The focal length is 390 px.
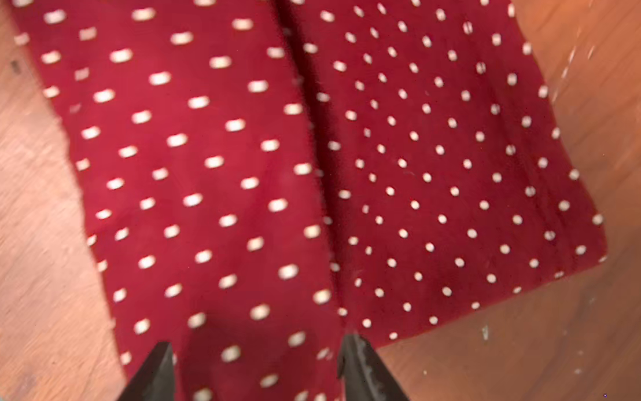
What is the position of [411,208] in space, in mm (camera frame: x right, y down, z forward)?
(37, 2, 170)

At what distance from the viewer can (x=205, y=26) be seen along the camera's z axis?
12.1cm

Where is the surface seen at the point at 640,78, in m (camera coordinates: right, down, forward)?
(0.147, -0.054, 0.195)

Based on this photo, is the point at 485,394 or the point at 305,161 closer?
the point at 305,161

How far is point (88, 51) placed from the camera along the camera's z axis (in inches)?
4.60

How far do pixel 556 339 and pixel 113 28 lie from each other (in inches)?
8.74

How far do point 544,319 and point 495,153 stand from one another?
0.075 m

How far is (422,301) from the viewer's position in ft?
0.583

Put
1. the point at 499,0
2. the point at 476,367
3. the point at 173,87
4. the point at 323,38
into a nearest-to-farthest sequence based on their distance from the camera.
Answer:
1. the point at 173,87
2. the point at 323,38
3. the point at 499,0
4. the point at 476,367

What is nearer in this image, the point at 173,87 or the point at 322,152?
the point at 173,87

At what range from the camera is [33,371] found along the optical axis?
15.6cm

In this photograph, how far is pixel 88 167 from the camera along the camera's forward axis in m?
0.132

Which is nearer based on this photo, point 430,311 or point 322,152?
point 322,152

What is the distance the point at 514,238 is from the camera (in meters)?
0.185

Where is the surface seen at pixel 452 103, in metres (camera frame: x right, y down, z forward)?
(0.055, -0.040, 0.171)

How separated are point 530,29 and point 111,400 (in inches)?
9.28

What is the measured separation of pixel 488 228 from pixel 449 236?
0.019 metres

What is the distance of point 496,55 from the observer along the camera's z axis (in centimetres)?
17.5

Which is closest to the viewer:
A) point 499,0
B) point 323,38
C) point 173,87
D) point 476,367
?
point 173,87

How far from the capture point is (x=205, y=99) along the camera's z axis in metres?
0.125

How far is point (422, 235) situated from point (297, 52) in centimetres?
8.8

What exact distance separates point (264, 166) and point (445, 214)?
0.084m

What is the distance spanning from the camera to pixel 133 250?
0.135m
